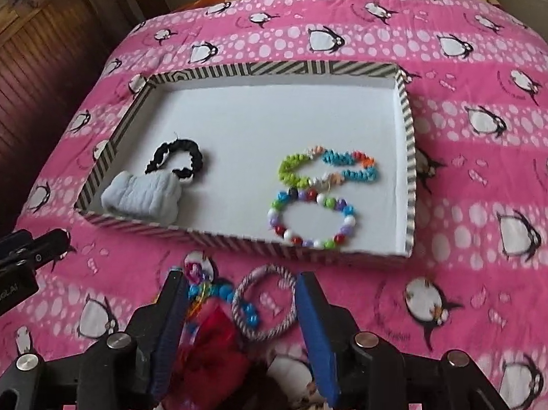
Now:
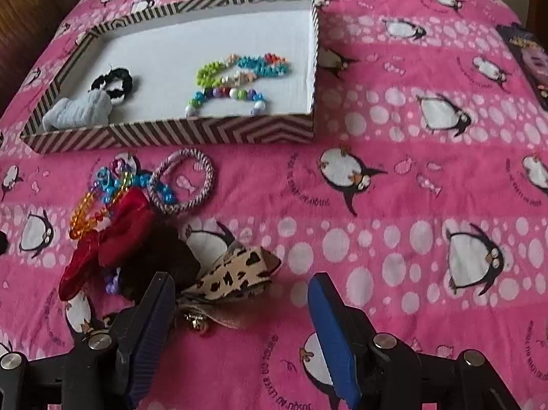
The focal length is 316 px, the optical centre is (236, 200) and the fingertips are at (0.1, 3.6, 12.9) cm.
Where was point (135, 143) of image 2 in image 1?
[211, 245]
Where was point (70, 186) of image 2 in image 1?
[135, 277]
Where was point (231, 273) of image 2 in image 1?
out of view
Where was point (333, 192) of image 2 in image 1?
[414, 326]
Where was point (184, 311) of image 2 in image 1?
out of view
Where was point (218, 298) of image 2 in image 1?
out of view
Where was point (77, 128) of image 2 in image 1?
[145, 221]
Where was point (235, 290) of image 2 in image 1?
out of view
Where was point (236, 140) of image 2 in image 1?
[326, 262]
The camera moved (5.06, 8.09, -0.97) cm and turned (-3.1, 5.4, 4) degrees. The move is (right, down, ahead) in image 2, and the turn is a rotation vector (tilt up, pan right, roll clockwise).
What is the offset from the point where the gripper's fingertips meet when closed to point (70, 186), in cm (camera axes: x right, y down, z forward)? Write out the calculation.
Same point in image 1: (135, 277)
Lens distortion: too large to triangulate
Estimated depth: about 29.1 cm
Right of the camera: about -16.9 cm
Down from the camera: about -1.4 cm
From the fingertips = (right, down, depth) - fingertips = (-16.9, -1.4, 29.1) - (0.1, 3.6, 12.9) = (-17.0, -5.0, 16.2) cm
Between the fingers? no
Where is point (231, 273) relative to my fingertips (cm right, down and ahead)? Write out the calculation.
Same point in image 1: out of view, so can't triangulate
Estimated depth: about 17.7 cm
Right of the camera = (x - centre x) * depth / focal length = (231 - 236) * 17.7 / 316 = -0.3 cm
Down from the camera = (y - centre y) * depth / focal length = (273 - 200) * 17.7 / 316 = 4.1 cm
From the fingertips = (right, down, depth) - fingertips = (-0.3, 4.1, 17.7) - (0.1, 3.6, 12.9) = (-0.4, 0.5, 4.8) cm
Between the fingers? no
